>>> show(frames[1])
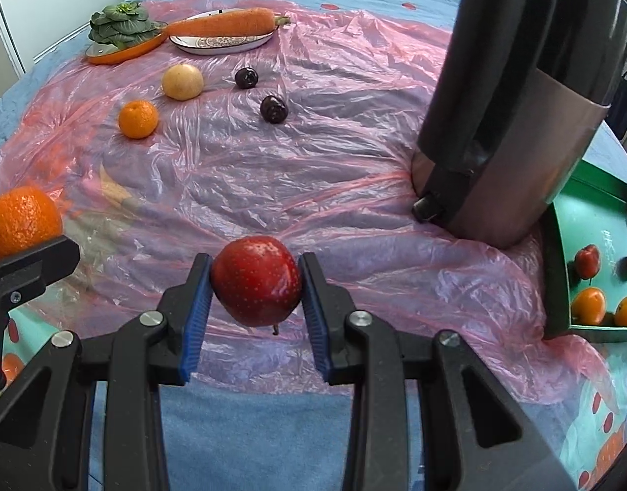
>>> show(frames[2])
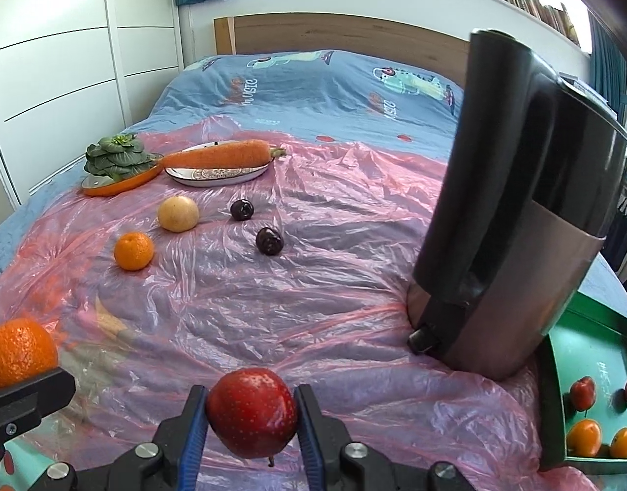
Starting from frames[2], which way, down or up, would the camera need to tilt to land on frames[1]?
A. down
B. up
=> A
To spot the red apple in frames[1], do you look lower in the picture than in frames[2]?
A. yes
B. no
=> B
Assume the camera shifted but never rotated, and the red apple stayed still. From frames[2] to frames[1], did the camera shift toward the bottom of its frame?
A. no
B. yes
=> B
